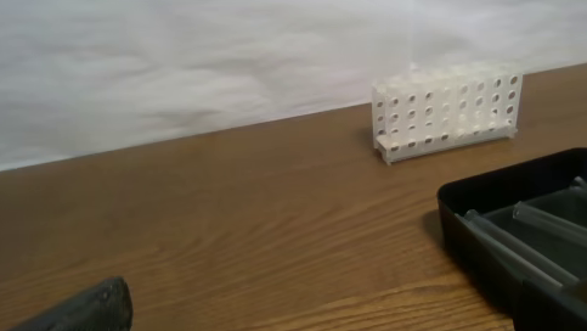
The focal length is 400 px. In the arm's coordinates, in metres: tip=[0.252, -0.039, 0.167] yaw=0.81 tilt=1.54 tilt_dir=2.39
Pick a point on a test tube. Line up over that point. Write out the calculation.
Test tube: at (526, 214)
Going straight down, the gripper lands: below the image
Gap right in the image ≈ 0.163 m
Gap up in the image ≈ 0.246 m
Image right, in the arm's axes = (cos(yaw), sin(yaw)) = (cos(0.81), sin(0.81)) = (0.689, 0.724)
Image up, in the arm's axes = (-sin(yaw), cos(yaw)) = (-0.724, 0.689)
Move = gap right · image right + gap up · image up = 0.163 · (0.689, 0.724) + 0.246 · (-0.724, 0.689) = (-0.066, 0.288) m
Target = tip + move = (0.252, -0.039) + (-0.066, 0.288) = (0.186, 0.249) m
Length of the move = √((-0.066)² + 0.288²) = 0.295 m
Lined up to begin with (within 0.02 m)? 0.295 ≥ 0.02, so no
